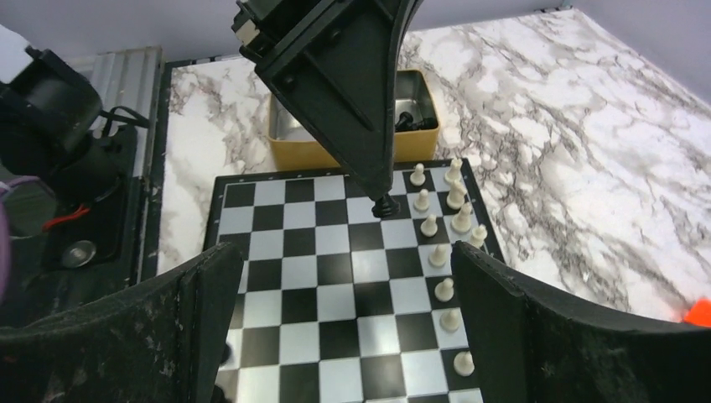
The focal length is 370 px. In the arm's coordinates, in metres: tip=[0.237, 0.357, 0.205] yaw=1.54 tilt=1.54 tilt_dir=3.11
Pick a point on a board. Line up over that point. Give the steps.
Board: at (339, 339)
Going straight down, the gripper lands at: (348, 364)
Offset right in the image ≈ -0.008 m
Offset up in the image ≈ 0.020 m
Image right, in the arm's axes = (cos(yaw), sin(yaw)) = (cos(1.54), sin(1.54)) = (0.031, 1.000)
Image up, in the arm's axes = (-sin(yaw), cos(yaw)) = (-1.000, 0.031)
Move = offset right × image right + offset up × image up = -0.008 × (0.031, 1.000) + 0.020 × (-1.000, 0.031) = (-0.020, -0.007) m
New position = tip + move = (0.237, 0.357) + (-0.020, -0.007) = (0.217, 0.350) m
Distance to move = √((-0.020)² + (-0.007)²) = 0.021 m
Lined up to begin with (within 0.02 m)? 0.021 ≥ 0.02, so no
